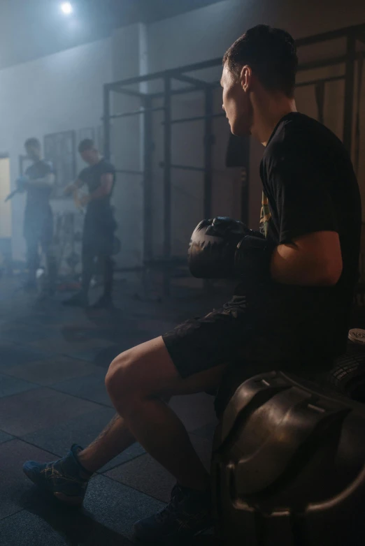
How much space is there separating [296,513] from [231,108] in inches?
40.0

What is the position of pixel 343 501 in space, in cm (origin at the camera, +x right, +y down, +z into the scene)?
(31, 44, 100)

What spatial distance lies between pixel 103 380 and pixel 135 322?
156 cm

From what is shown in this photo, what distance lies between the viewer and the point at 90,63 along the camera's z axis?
782 centimetres

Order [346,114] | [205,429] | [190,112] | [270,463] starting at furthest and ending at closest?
1. [190,112]
2. [346,114]
3. [205,429]
4. [270,463]

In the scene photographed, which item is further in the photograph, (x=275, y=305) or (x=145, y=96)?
(x=145, y=96)

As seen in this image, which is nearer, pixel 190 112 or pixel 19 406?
pixel 19 406

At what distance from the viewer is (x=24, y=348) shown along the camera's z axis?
384 centimetres

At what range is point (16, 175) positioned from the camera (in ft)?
30.6

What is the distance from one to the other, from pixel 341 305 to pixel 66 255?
7.13m

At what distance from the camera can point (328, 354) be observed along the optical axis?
1.33 meters

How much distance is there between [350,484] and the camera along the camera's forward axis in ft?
3.30

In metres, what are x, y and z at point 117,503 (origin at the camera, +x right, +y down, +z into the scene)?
(-0.22, 0.77, 1.74)

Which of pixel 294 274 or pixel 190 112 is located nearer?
pixel 294 274

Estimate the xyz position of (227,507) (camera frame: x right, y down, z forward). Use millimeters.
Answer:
(101, 526, 1164)

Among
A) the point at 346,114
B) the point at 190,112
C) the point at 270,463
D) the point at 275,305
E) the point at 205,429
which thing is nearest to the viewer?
the point at 270,463

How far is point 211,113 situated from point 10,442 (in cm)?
485

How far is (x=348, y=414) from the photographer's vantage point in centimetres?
104

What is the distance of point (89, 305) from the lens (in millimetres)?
5562

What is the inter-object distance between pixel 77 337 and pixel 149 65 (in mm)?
4429

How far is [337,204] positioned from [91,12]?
646cm

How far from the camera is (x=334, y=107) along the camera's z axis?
532 cm

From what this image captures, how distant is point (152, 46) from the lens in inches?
274
